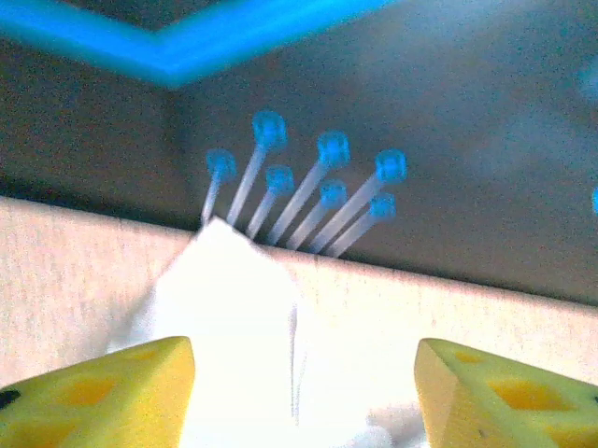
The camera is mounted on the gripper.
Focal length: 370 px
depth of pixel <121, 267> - 9.9 inches.
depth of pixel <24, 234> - 9.4 inches.
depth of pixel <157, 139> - 7.8 inches.
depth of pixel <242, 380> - 9.7 inches.
